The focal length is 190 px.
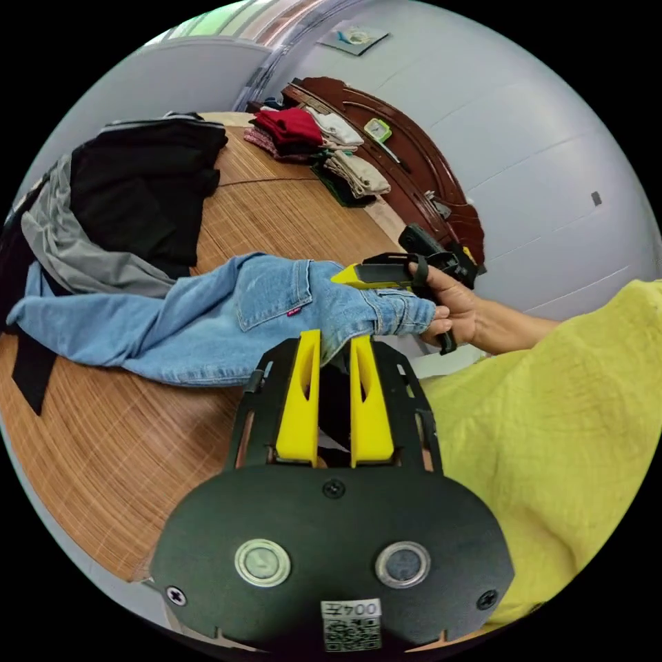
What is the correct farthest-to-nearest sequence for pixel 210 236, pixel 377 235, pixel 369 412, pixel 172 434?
pixel 377 235, pixel 210 236, pixel 172 434, pixel 369 412

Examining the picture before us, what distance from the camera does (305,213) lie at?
2.284 feet

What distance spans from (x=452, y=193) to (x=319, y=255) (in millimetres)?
1134

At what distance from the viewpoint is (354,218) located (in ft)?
3.02

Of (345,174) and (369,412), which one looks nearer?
(369,412)

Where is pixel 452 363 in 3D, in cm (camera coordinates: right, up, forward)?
(82.2, -17.7, 122.3)

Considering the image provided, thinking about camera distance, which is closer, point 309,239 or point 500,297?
point 309,239

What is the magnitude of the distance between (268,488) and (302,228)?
2.534ft

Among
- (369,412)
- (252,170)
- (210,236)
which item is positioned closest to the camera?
(369,412)

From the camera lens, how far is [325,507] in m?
0.04

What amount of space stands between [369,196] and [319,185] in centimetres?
31.0

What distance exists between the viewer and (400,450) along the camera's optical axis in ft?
0.20

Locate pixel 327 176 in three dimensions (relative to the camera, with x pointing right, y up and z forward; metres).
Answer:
(-0.043, 0.867, 0.840)

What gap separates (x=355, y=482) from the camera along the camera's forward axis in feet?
0.15

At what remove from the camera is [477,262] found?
1.16 metres

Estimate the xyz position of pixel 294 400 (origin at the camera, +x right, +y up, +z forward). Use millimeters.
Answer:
(-17, -26, 78)

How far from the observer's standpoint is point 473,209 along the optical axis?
0.96 m

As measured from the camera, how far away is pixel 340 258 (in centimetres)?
74.4

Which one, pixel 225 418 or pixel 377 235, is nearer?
pixel 225 418

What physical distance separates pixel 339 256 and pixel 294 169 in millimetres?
563

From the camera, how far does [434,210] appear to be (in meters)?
1.02

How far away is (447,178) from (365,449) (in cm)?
159.3

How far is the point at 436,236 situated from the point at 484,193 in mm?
523
